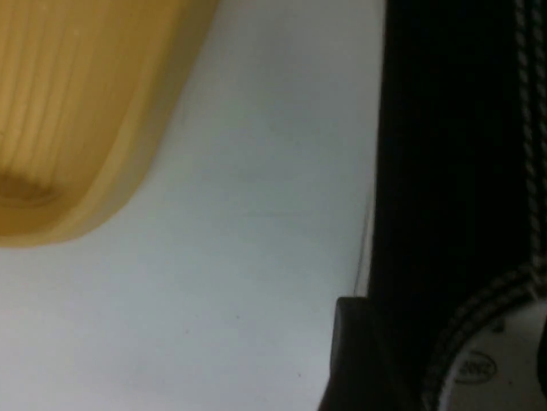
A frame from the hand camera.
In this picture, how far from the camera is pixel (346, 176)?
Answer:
around 16.2 centimetres
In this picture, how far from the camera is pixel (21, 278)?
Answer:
around 17.9 centimetres
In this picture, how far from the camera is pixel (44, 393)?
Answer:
around 19.1 centimetres
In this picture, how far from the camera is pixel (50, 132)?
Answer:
around 15.0 centimetres
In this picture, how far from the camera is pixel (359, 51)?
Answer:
around 15.2 centimetres
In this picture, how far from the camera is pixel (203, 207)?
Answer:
around 16.7 centimetres
